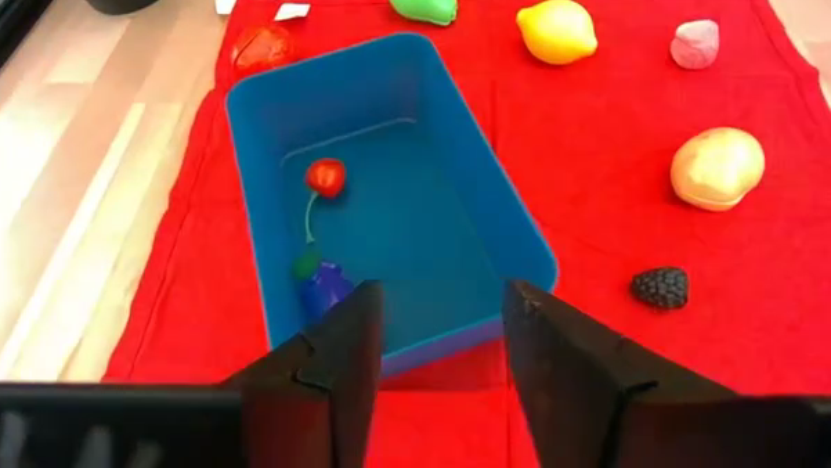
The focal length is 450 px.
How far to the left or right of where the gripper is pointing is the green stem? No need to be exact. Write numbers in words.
Left sixty-one millimetres
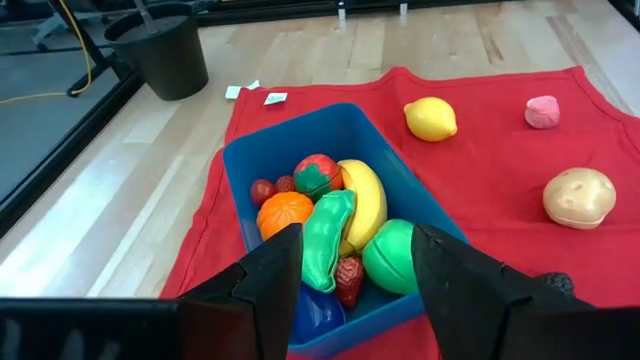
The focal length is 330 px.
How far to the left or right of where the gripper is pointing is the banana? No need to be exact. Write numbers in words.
Right twenty-two millimetres
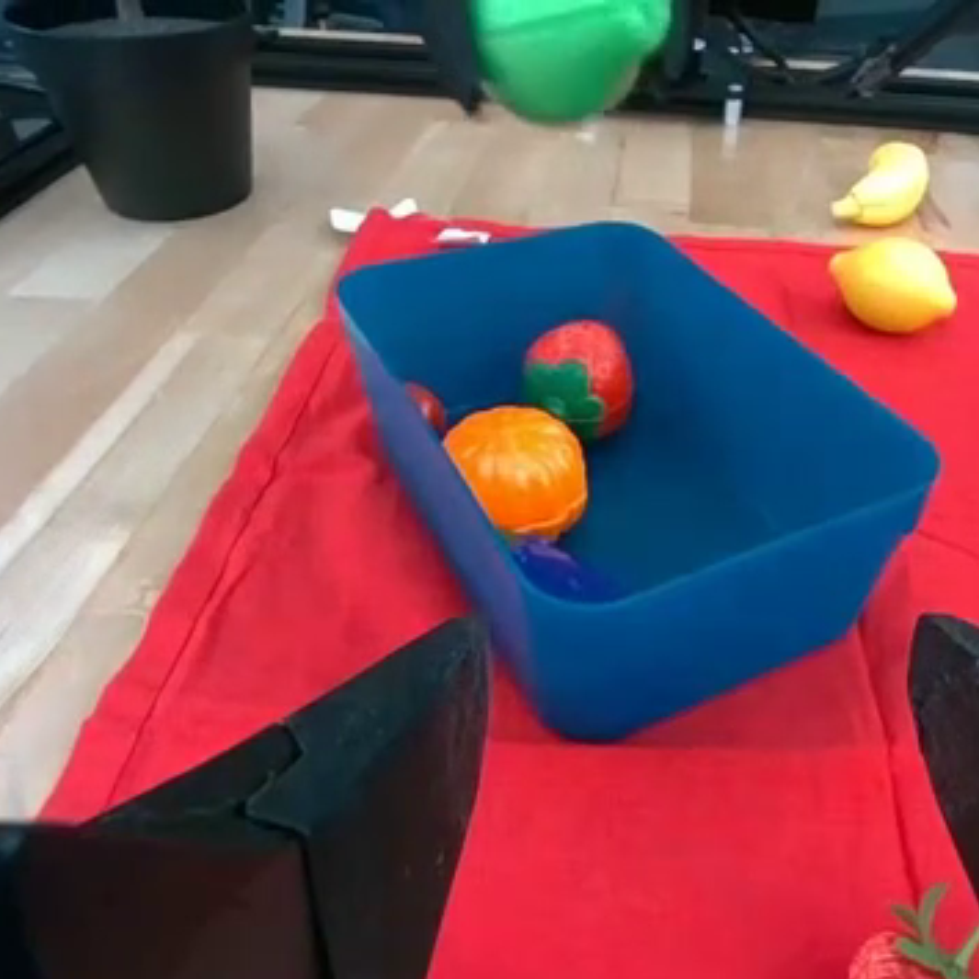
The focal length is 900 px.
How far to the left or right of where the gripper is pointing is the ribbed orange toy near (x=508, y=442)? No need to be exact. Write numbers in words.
Left forty-three millimetres
